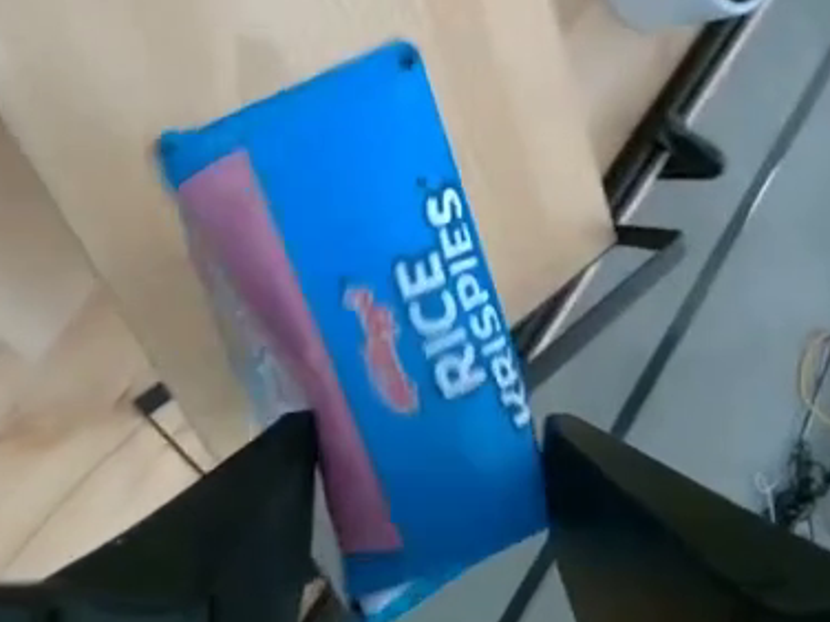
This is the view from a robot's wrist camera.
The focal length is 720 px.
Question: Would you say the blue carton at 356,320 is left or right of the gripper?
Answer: left

